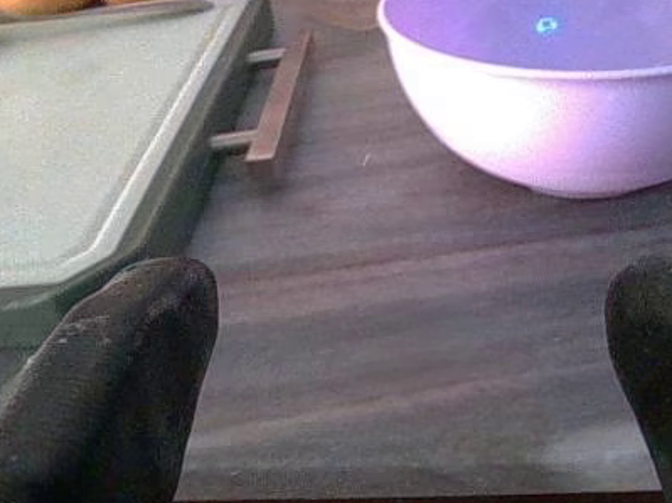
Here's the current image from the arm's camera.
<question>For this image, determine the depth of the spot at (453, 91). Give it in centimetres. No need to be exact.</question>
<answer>Approximately 19 cm.</answer>
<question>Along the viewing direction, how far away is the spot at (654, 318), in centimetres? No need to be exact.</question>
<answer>8 cm, roughly.</answer>
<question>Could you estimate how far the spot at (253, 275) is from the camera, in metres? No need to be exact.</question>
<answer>It's about 0.22 m away.</answer>
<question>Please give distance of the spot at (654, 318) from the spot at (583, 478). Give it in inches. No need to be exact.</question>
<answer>About 3 in apart.</answer>
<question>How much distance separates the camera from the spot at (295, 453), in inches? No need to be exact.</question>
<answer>Close to 7 in.</answer>
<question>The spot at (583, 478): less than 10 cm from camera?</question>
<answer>No.</answer>
